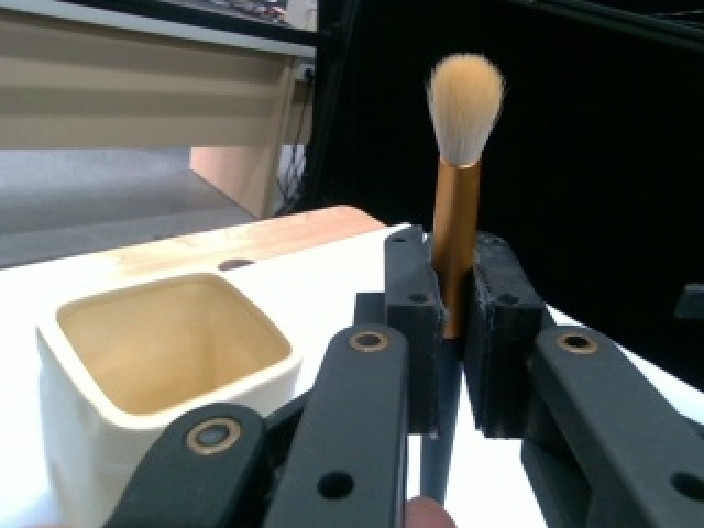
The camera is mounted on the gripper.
(1) Now determine: point (346,71) or the makeup brush @ (456,207), which is farther from the camera?
Solution: point (346,71)
(2) Pick the farther one: point (568,331) or point (128,427).
Solution: point (128,427)
(3) How far is point (515,188) from where the picture was taken? Use meters.
Solution: 1.217
(4) depth check: point (669,51) vs point (34,306), which is farther
Solution: point (669,51)
(5) How far is the makeup brush @ (456,207) to point (34,306)? Use meters.
Solution: 0.389
